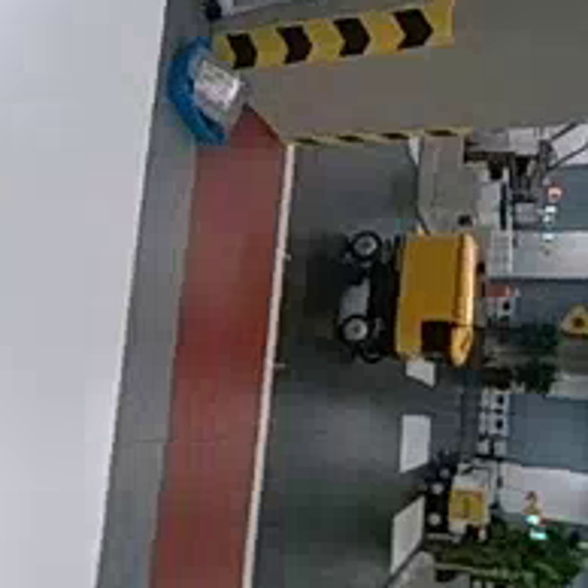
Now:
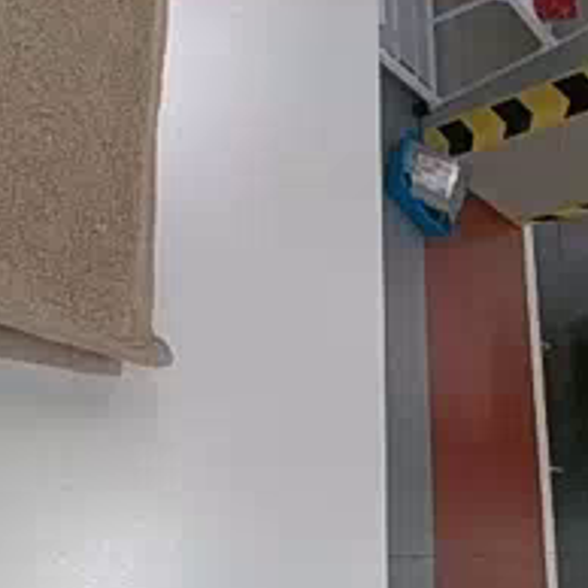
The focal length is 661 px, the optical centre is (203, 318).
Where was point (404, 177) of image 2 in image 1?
[187, 82]
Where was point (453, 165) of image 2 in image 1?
[234, 78]
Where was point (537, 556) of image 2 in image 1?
[251, 437]
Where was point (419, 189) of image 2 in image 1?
[199, 97]
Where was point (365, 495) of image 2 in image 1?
[94, 467]
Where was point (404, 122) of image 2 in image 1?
[196, 21]
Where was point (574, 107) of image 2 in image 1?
[347, 49]
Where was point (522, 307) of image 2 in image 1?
[274, 221]
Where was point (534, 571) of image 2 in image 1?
[247, 450]
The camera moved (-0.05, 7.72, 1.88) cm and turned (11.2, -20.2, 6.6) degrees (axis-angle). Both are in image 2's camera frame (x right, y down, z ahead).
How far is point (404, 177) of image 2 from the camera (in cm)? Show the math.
Match in image 1: (187, 82)
Lens distortion: small
With the camera's turn undone = (187, 82) rotated by (-11.2, 20.2, -6.6) degrees = (403, 203)
Parallax in y = 203 − 177 = 26 px
Pixels from centre = 203 − 318 = -115 px
Depth = (focal length × move down − pixels from centre × move ahead) / parallax = (661 × 7.72 − (-115) × 1.88) / 26 = (5102.92 − (-216.2)) / 26 = 5319.12 / 26 = 204.6 cm
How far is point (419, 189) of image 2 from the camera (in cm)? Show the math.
Match in image 1: (199, 97)
Lens distortion: small
With the camera's turn undone = (199, 97) rotated by (-11.2, 20.2, -6.6) degrees = (417, 215)
Parallax in y = 215 − 189 = 26 px
Pixels from centre = 215 − 318 = -103 px
Depth = (focal length × move down − pixels from centre × move ahead) / parallax = (661 × 7.72 − (-103) × 1.88) / 26 = (5102.92 − (-193.64)) / 26 = 5296.56 / 26 = 203.7 cm
